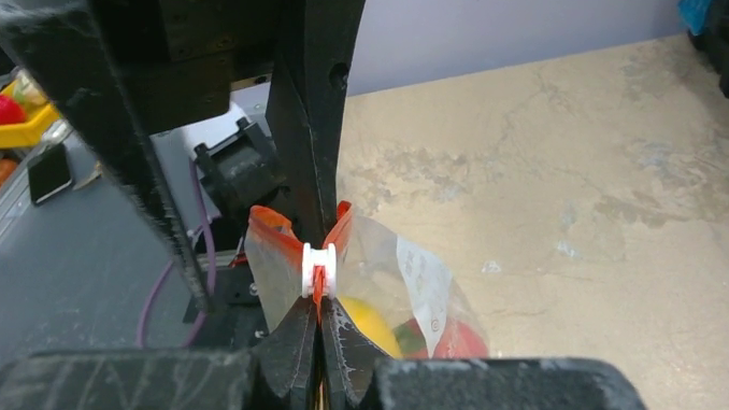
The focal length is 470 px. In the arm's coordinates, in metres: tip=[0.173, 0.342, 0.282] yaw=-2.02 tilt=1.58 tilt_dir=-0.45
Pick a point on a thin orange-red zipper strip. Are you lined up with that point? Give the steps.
Thin orange-red zipper strip: at (318, 291)
Spot straight below the gripper: (317, 302)
Error right in the image ≈ 0.004 m
Error up in the image ≈ -0.006 m (measured parallel to the ground, though from here the point appears above the landing spot)
Image right, in the arm's axes = (cos(yaw), sin(yaw)) = (cos(-2.02), sin(-2.02)) = (-0.434, -0.901)
Image up, in the arm's axes = (-sin(yaw), cos(yaw)) = (0.901, -0.434)
Move = error right · image right + error up · image up = 0.004 · (-0.434, -0.901) + (-0.006) · (0.901, -0.434) = (-0.007, -0.001) m
Target = tip + move = (0.173, 0.342) + (-0.007, -0.001) = (0.166, 0.341) m
Length of the move = √((-0.007)² + (-0.001)²) = 0.007 m
Lined up (within 0.02 m)? 0.007 < 0.02, so yes
